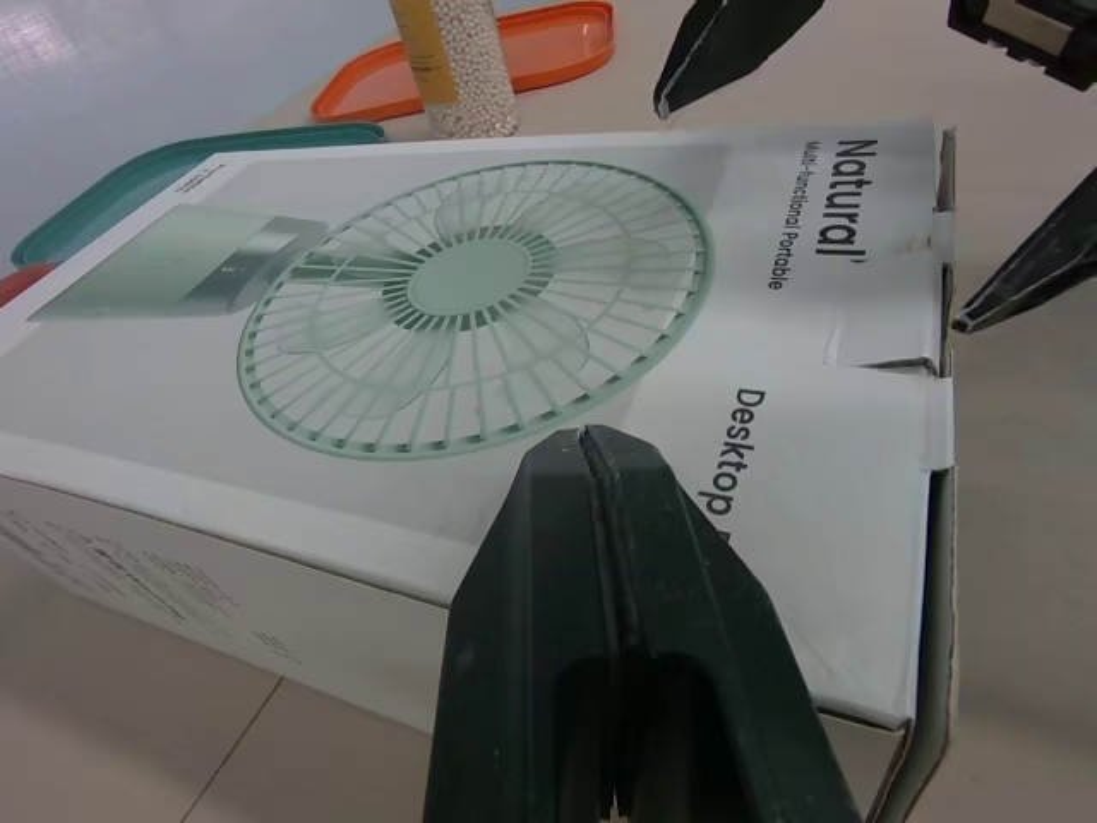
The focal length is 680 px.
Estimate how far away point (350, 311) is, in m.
0.158
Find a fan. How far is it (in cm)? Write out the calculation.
Position in the image: (477, 309)
Edges: (240, 382), (705, 239)
Size in pixels = √((705 − 240)² + (382 − 239)²) = 486 px
True size ≈ 10.7 cm
Distance = focal length × true size / size in pixels = 680 × 10.7 / 486 = 15.0 cm
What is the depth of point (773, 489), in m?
0.100
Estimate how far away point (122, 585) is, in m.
0.186
